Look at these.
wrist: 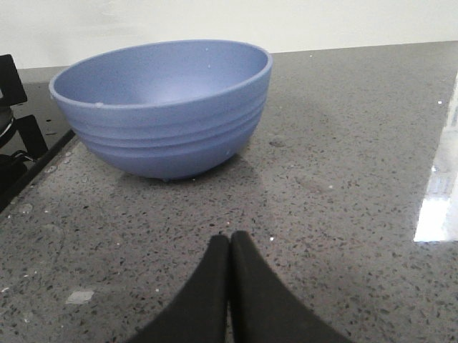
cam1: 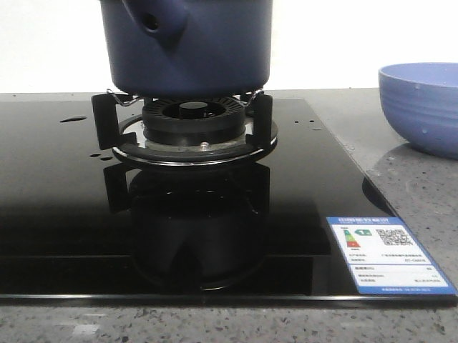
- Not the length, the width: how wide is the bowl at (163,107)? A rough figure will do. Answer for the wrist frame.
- 0.12 m
